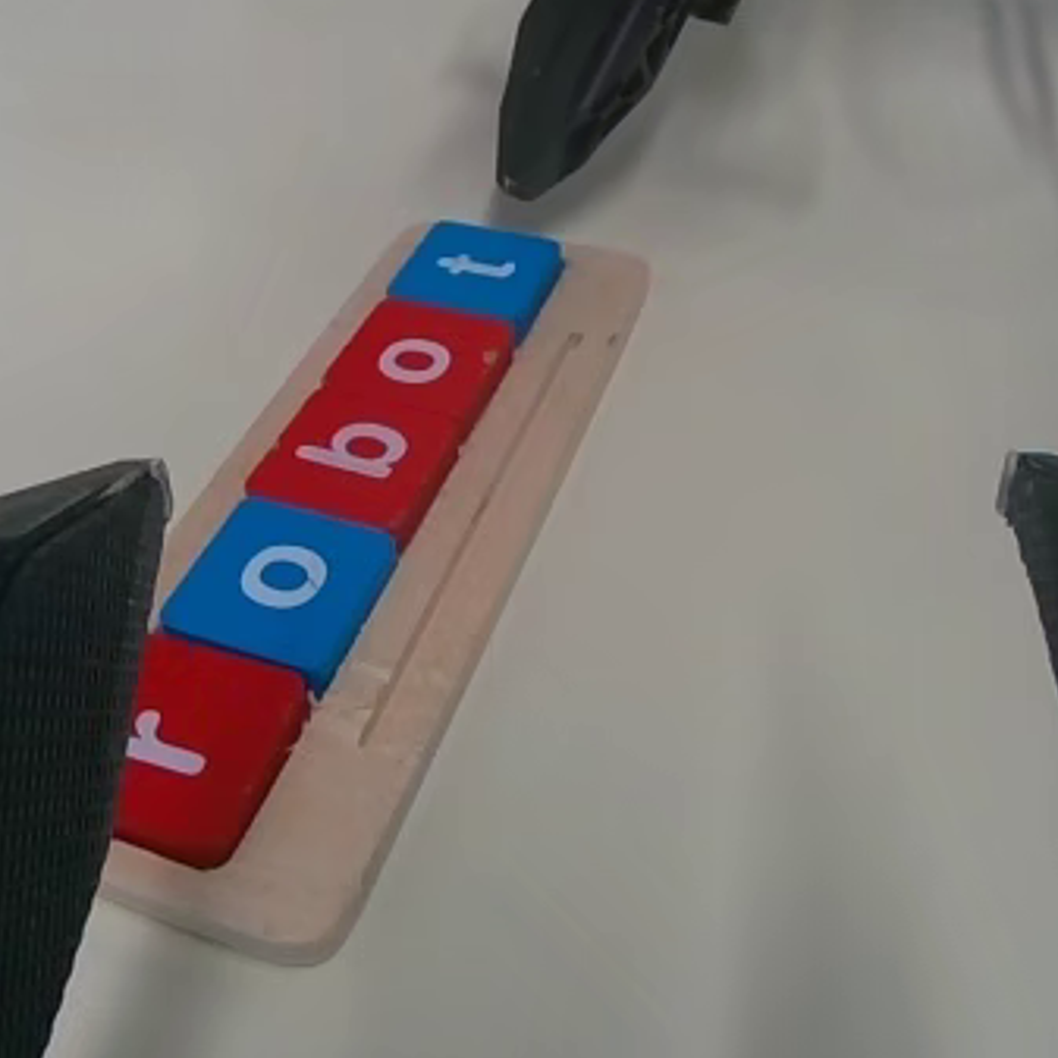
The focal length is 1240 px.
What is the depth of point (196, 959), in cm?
16.4
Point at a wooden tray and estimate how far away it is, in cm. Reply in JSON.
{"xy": [284, 902], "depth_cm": 16.4}
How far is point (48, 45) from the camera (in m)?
0.395
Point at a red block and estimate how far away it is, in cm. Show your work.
Location: (221, 714)
Endpoints: (176, 858), (234, 655)
Apparent size = √((234 - 176)² + (858 - 655)²) = 211 px
Physical size ≈ 3.1 cm
Depth = focal length · physical size / apparent size = 1240 · 3.1 / 211 = 18.2 cm
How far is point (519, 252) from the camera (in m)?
0.276
